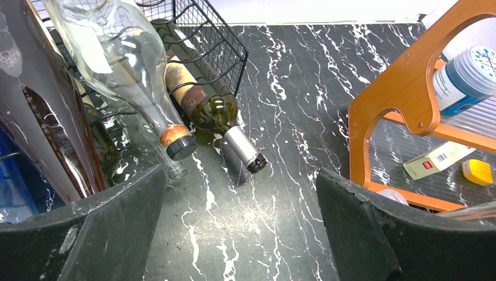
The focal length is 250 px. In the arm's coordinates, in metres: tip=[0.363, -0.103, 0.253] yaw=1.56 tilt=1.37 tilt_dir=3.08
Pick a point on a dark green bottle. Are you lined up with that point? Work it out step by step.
Dark green bottle: pixel (213, 111)
Going straight down, the gripper lands at: (200, 232)
Gap right in the picture ≈ -0.001 m
Gap up in the picture ≈ 0.155 m
Picture right, in the arm's axes = (cos(yaw), sin(yaw)) = (cos(1.56), sin(1.56)) = (0.011, 1.000)
Picture up, in the arm's axes = (-sin(yaw), cos(yaw)) = (-1.000, 0.011)
Move = gap right · picture right + gap up · picture up = -0.001 · (0.011, 1.000) + 0.155 · (-1.000, 0.011) = (-0.155, 0.001) m
Target = tip + move = (0.363, -0.103) + (-0.155, 0.001) = (0.208, -0.102) m
Distance to move = √((-0.155)² + 0.001²) = 0.155 m
Lined up (within 0.02 m)? 0.155 ≥ 0.02, so no
